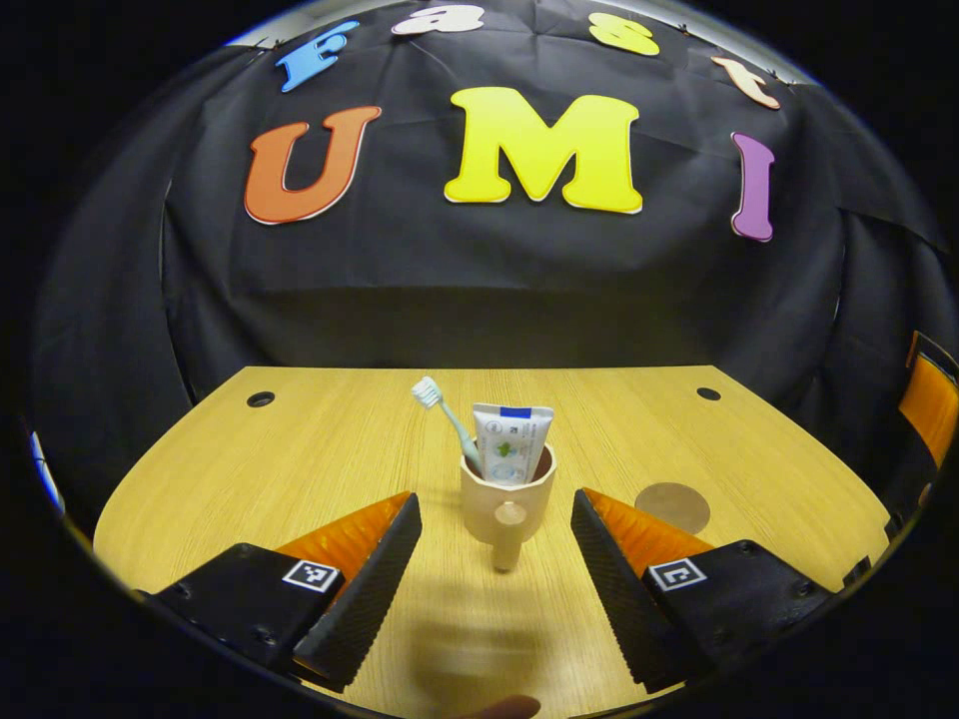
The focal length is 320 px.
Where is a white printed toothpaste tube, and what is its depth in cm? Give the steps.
Location: (511, 427)
Edges: (477, 443), (543, 448)
Size in the image = √((543 − 477)² + (448 − 443)²) = 66 px
Real size ≈ 3.8 cm
Depth = focal length × real size / size in the image = 320 × 3.8 / 66 = 18.4 cm
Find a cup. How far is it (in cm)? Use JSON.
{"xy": [502, 510], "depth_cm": 17.7}
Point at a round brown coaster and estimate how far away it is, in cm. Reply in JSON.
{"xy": [667, 500], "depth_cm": 27.4}
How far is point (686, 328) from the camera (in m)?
0.550
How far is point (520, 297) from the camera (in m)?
0.499
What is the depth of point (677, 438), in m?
0.378
